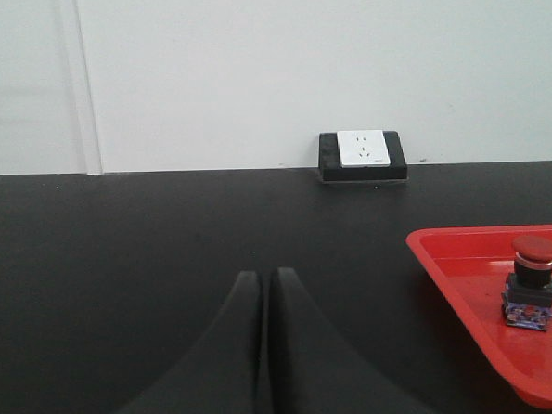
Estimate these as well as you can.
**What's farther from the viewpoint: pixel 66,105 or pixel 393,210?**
pixel 66,105

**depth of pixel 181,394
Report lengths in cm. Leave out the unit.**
6.7

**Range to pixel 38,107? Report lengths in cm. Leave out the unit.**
83.0

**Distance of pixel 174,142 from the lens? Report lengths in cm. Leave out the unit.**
86.5

